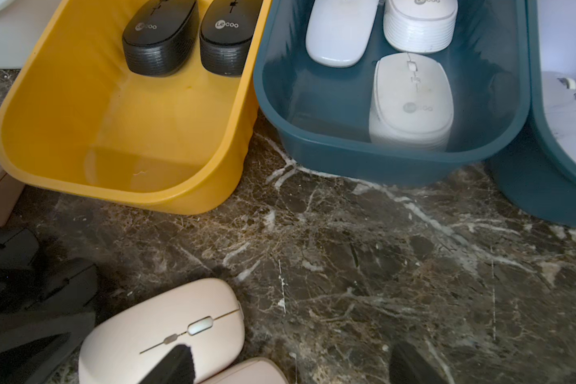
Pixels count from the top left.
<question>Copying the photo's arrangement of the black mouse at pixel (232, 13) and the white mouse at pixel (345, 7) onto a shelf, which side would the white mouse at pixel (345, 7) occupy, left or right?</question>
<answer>Right</answer>
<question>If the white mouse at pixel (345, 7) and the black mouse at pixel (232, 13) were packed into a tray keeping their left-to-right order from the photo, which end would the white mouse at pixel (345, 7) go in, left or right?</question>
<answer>Right</answer>
